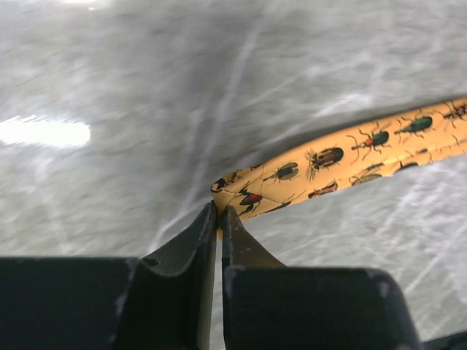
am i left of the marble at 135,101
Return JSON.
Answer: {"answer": false}
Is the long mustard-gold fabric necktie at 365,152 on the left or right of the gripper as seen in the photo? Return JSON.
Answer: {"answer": "right"}
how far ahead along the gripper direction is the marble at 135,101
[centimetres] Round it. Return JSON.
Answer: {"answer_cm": 4}
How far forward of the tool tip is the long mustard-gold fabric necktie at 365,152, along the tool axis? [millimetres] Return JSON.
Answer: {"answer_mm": 51}
